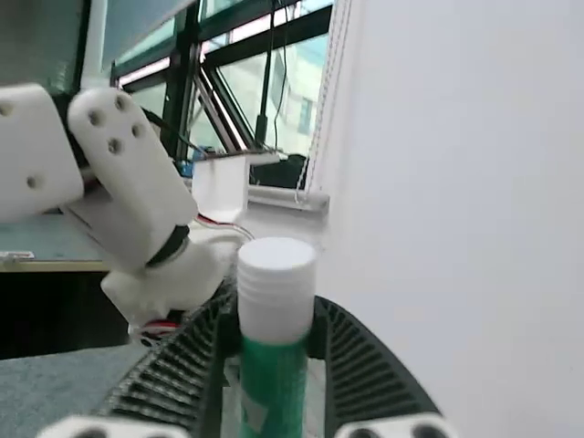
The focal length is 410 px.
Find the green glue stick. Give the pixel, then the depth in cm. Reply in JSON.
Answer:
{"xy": [271, 366], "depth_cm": 11.4}

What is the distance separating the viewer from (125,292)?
172 mm

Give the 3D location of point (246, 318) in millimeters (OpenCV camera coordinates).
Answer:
(-15, 27, 112)

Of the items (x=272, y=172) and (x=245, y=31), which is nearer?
(x=272, y=172)

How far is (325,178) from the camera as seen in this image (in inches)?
27.10

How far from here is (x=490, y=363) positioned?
1.503ft

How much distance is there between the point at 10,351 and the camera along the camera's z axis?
3.784 ft

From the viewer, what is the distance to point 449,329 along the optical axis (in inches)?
19.59

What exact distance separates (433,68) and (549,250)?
290 millimetres

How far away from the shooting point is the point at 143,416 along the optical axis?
0.249 ft

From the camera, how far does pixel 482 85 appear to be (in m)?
0.519

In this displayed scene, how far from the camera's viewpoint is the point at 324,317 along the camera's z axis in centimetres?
11.4

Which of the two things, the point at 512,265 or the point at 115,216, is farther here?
the point at 512,265

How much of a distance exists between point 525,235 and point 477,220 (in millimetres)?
56

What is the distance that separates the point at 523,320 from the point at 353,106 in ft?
1.315

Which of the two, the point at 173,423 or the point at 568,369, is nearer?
the point at 173,423

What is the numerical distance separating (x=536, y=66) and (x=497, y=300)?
0.896 ft

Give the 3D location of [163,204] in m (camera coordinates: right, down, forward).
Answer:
(-0.049, -0.005, 0.148)
